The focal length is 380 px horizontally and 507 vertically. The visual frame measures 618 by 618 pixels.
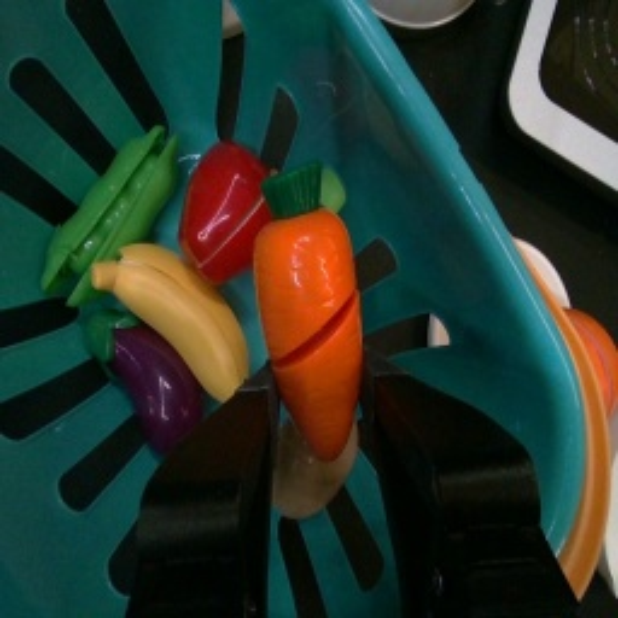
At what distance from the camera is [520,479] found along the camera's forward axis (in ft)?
0.238

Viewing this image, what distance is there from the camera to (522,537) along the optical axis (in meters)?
0.071

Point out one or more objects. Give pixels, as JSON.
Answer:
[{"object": "carrot", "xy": [310, 327]}, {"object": "teal basket", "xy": [496, 269]}, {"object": "pea pod", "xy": [109, 206]}]

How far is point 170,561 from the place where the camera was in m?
0.069

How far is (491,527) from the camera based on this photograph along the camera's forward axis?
0.072 m

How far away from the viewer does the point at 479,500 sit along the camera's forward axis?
2.82 inches

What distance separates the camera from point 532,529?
7.2 cm
